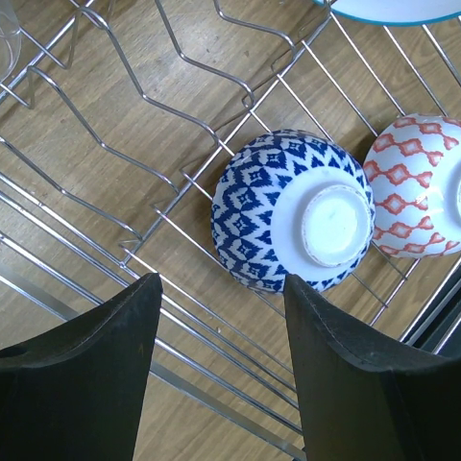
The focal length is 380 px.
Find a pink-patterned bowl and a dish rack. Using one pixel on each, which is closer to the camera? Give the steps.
Pink-patterned bowl: at (437, 175), depth ≈ 24.8 cm
Dish rack: at (300, 86), depth ≈ 28.5 cm
Compare the depths: 24.8 < 28.5
Closer: pink-patterned bowl
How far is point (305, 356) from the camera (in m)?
0.104
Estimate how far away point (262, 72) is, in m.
0.273
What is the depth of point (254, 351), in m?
0.307
